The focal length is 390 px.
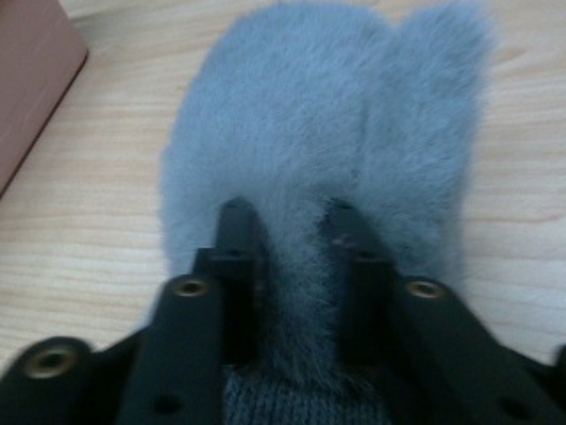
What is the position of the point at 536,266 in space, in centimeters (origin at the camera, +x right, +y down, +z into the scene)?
(8.9, 1.9, 14.4)

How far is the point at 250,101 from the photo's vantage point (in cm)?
13.2

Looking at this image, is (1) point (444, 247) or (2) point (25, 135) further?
(2) point (25, 135)

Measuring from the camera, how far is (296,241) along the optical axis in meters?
0.098

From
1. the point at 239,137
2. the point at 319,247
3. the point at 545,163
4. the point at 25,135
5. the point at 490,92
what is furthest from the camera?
the point at 25,135

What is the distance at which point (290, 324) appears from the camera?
0.298ft

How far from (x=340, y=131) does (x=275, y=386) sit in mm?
74

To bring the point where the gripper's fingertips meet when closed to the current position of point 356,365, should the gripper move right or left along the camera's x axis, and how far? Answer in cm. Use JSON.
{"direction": "right", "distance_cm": 1.7}

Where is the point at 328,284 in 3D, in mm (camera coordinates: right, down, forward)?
(10, 17, 92)

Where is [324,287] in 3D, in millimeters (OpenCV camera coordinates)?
(10, 18, 92)

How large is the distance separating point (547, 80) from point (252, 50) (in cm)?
13.7

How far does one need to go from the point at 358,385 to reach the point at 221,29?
0.263m

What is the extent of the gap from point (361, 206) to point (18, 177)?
23.5 centimetres

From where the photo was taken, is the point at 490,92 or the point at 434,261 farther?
the point at 490,92

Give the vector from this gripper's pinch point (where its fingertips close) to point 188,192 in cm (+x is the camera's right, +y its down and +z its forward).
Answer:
(-2.8, -1.3, 0.8)

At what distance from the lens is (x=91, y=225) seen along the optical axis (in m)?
0.200

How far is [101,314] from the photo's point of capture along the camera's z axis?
16.9 cm

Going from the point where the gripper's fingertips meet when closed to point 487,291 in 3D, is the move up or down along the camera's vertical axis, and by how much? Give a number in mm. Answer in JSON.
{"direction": "down", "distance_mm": 21}

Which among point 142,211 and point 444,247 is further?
point 142,211

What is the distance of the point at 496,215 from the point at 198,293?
0.132m

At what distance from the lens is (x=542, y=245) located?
0.147 metres

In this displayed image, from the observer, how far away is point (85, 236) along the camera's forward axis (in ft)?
0.645

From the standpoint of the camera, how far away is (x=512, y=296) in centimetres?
14.0

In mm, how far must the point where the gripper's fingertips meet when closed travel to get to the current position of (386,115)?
47

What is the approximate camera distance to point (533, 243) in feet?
0.486

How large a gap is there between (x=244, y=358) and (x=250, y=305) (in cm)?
1.4

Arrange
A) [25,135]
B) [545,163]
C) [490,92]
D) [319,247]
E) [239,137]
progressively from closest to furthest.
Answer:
[319,247] → [239,137] → [545,163] → [490,92] → [25,135]
